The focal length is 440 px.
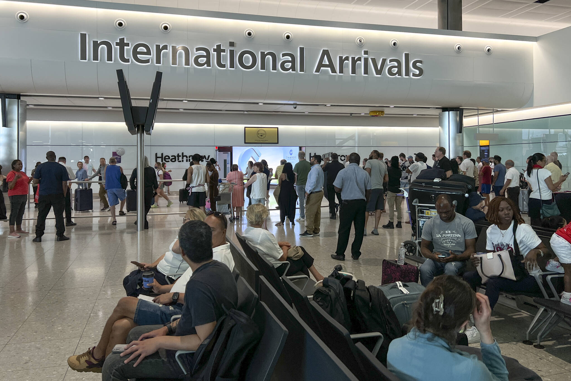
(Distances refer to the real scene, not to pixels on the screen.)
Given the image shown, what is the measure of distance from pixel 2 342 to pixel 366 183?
205 inches

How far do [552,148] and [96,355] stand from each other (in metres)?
17.4

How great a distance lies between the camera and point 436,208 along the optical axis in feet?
14.3

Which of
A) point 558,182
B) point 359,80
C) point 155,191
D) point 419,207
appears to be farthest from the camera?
point 359,80

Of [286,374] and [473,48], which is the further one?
[473,48]

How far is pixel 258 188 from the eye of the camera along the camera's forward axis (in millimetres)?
11008

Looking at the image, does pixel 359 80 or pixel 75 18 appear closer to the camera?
pixel 75 18

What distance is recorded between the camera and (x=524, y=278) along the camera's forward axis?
148 inches

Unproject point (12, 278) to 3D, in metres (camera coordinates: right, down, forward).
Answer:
(-3.57, 1.15, 5.75)

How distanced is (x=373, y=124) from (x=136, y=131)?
1494cm

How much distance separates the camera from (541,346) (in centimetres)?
346

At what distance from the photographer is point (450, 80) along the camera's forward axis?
50.9ft

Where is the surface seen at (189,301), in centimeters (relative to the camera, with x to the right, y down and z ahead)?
(-49, 56, 223)

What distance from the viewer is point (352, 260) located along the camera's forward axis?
6.78 meters

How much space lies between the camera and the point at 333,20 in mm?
17344

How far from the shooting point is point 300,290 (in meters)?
2.55

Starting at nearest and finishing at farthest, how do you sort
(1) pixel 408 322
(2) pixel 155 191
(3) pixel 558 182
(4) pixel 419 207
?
1. (1) pixel 408 322
2. (4) pixel 419 207
3. (3) pixel 558 182
4. (2) pixel 155 191

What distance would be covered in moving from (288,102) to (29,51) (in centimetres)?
770

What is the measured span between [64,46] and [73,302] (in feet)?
32.0

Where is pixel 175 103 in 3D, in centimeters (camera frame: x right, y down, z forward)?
(-427, -336, 1703)

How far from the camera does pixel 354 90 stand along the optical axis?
48.9 ft

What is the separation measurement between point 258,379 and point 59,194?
8.22 metres

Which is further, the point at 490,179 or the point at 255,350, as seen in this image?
the point at 490,179
